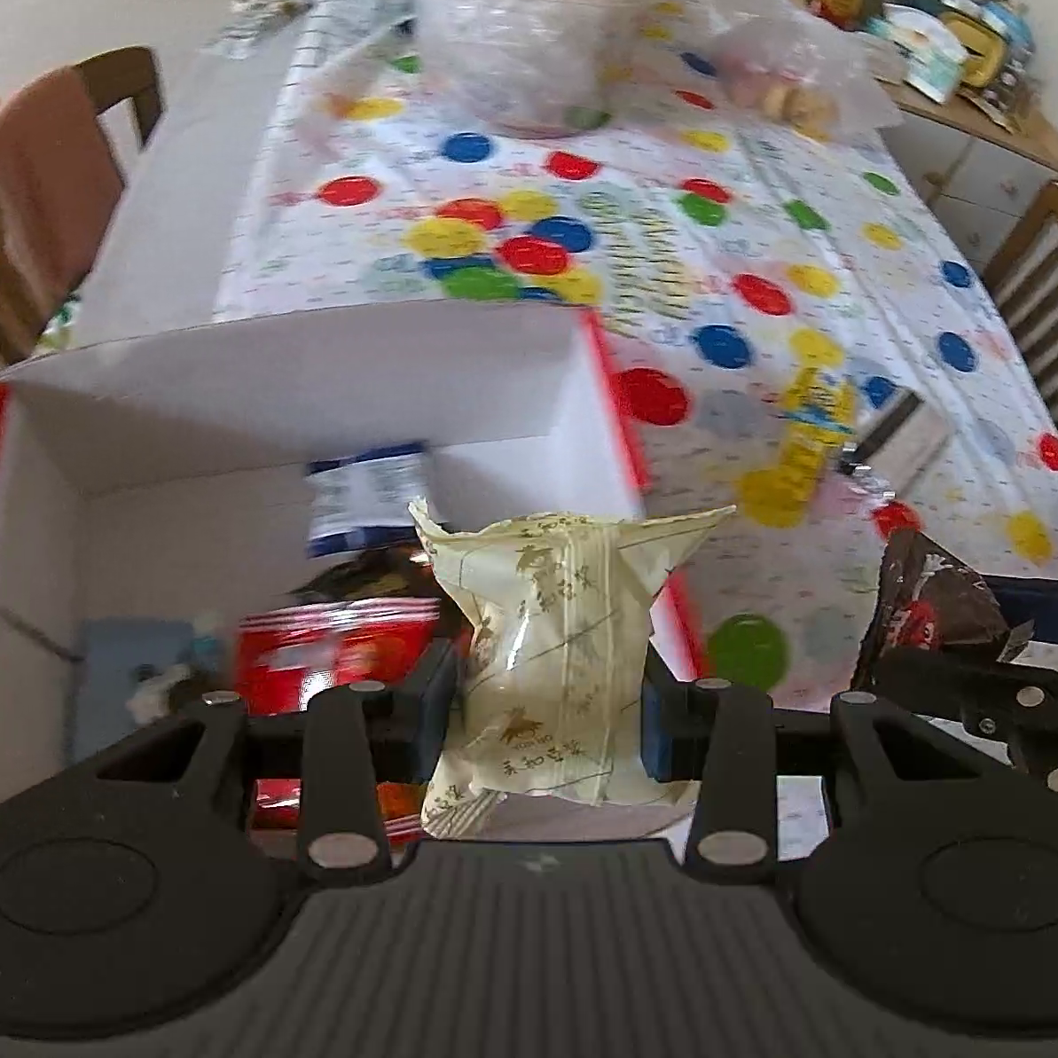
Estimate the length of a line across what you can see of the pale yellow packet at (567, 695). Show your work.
Physical size ≈ 5.5 cm
Edges: (566, 798), (571, 514)
Apparent size = √((571 - 566)² + (798 - 514)²) = 284 px
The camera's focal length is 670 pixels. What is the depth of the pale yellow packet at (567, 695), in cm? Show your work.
Distance from the camera = focal length × physical size / apparent size = 670 × 5.5 / 284 = 13.0 cm
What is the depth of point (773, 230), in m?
0.514
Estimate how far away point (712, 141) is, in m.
0.568
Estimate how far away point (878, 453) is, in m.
0.394
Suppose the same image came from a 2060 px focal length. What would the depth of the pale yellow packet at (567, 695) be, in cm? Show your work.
Distance from the camera = focal length × physical size / apparent size = 2060 × 5.5 / 284 = 39.9 cm
